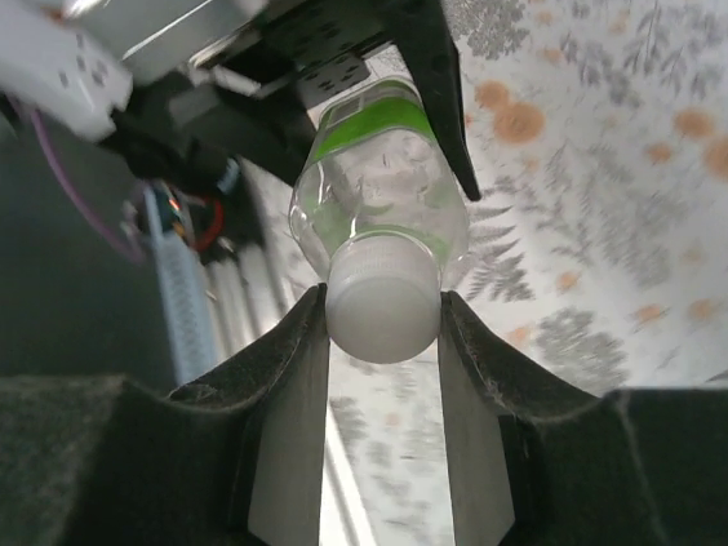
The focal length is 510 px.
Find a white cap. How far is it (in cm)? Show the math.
Location: (380, 288)
Endpoints: (383, 235), (383, 363)
Span in pixels = 363 - 235 = 128 px
Actual span ≈ 3.5 cm
Distance = focal length × actual span / span in pixels = 510 × 3.5 / 128 = 13.9 cm
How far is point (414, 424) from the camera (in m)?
0.40
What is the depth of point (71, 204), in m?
0.60
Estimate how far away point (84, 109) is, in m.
0.38
